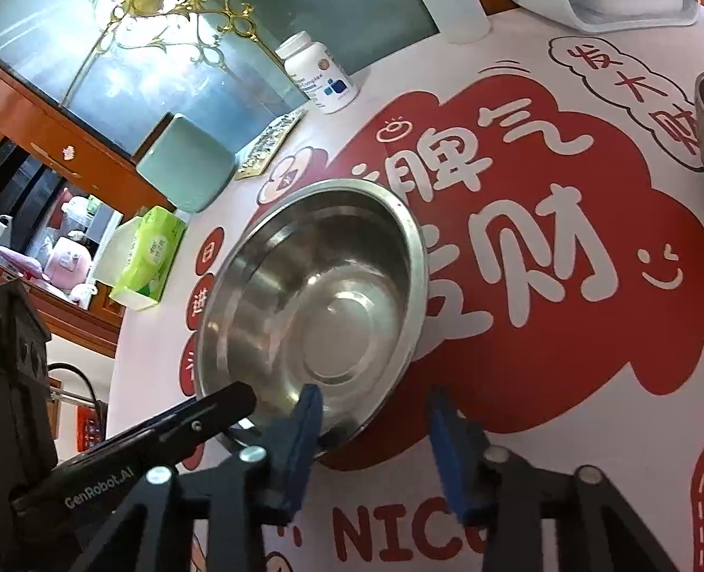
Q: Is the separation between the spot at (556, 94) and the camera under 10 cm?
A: Nope.
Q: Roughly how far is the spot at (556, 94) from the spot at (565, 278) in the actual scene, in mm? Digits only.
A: 160
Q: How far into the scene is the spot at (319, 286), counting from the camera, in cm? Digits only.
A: 21.0
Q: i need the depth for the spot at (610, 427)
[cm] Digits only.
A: 9.2
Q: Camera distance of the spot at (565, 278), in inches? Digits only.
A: 5.1
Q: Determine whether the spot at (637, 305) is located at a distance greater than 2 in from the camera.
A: Yep.
